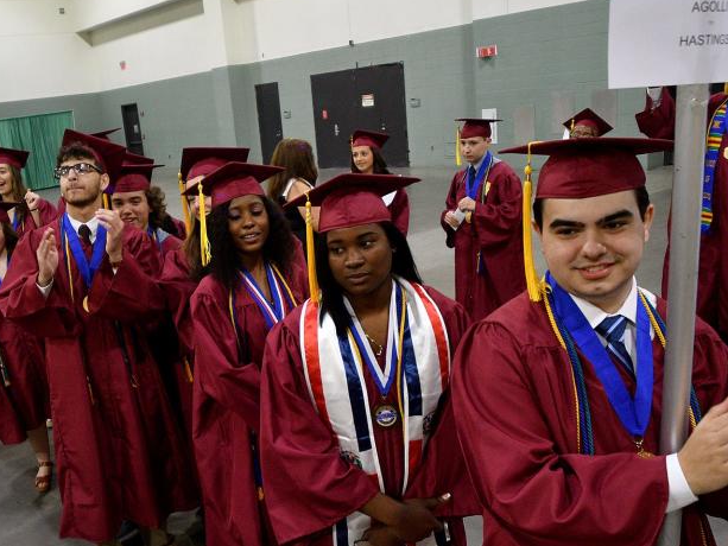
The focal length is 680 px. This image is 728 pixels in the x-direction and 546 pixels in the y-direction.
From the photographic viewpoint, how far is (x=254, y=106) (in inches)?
673

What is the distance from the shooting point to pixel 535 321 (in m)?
1.46

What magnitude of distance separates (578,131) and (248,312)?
9.75ft

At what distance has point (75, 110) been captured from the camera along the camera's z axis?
20.7m

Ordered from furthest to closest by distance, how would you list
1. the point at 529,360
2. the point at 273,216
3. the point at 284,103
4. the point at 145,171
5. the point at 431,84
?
1. the point at 284,103
2. the point at 431,84
3. the point at 145,171
4. the point at 273,216
5. the point at 529,360

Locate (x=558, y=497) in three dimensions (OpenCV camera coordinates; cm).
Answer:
(35, 40, 125)

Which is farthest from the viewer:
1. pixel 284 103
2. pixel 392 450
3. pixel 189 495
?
pixel 284 103

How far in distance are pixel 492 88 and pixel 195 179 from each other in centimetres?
1022

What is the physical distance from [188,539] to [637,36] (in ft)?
10.1

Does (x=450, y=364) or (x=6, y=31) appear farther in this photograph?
(x=6, y=31)

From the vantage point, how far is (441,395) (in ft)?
6.34

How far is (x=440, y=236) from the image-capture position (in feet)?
28.6

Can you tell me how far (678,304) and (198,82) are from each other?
18.0m

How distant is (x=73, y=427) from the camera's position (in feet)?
8.84

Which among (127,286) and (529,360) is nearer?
(529,360)

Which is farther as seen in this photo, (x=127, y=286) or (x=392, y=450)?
(x=127, y=286)

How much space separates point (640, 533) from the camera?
3.97 feet

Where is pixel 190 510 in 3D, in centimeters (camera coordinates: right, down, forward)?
(-90, 124, 341)

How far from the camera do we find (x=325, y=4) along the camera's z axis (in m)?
14.8

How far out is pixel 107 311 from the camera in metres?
2.59

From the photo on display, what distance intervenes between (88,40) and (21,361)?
65.6 feet

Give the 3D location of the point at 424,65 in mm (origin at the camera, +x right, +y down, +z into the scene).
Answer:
(1125, -3979, 13359)

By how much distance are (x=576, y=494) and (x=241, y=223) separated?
1.49 metres
